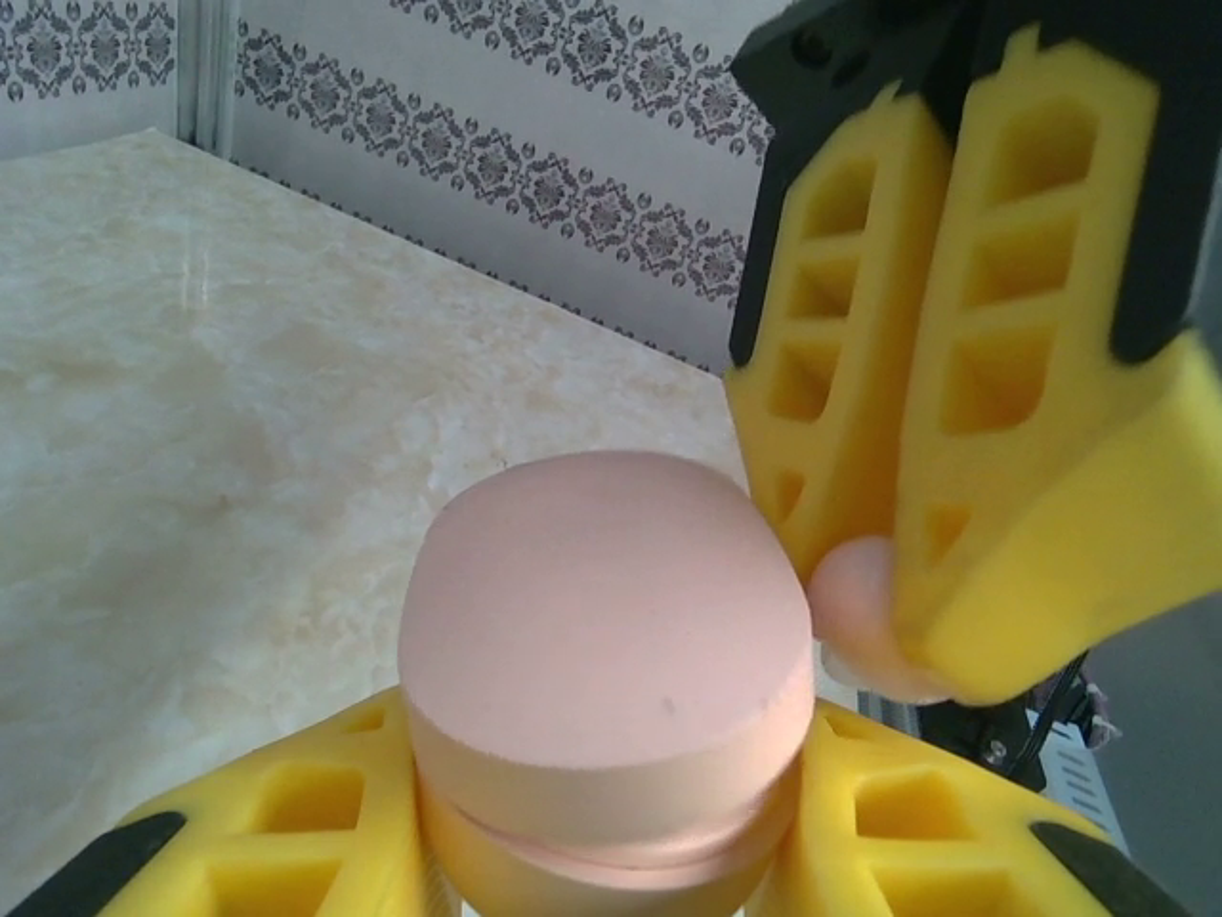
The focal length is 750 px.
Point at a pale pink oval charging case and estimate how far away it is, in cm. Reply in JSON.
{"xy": [608, 660], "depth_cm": 6.7}
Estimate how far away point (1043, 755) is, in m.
0.445
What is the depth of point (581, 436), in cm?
54.4
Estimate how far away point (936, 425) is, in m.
0.078
